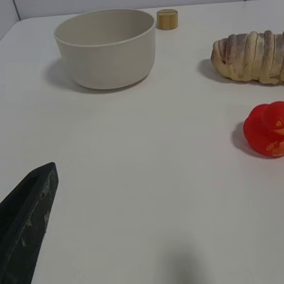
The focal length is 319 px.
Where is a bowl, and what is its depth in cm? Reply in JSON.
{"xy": [105, 46], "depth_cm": 30.8}
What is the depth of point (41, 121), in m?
0.328
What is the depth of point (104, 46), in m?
0.308
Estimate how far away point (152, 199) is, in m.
0.242
